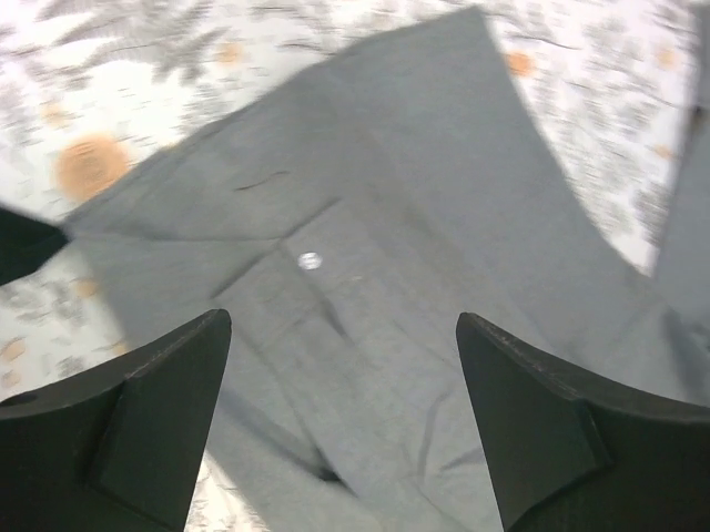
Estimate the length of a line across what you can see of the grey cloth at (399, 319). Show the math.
True size ~ 31.4 cm
Opposite edges: (264, 98), (483, 456)
Size in pixels = sqrt((483 - 264)**2 + (456 - 98)**2) = 420 px
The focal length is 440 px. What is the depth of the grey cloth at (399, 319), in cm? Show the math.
Distance from the camera = focal length * true size / size in pixels = 440 * 31.4 / 420 = 32.9 cm
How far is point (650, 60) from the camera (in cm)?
35.2
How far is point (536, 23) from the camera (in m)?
0.335
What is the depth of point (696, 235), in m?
0.363
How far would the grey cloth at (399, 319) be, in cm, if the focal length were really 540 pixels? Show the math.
Distance from the camera = focal length * true size / size in pixels = 540 * 31.4 / 420 = 40.4 cm
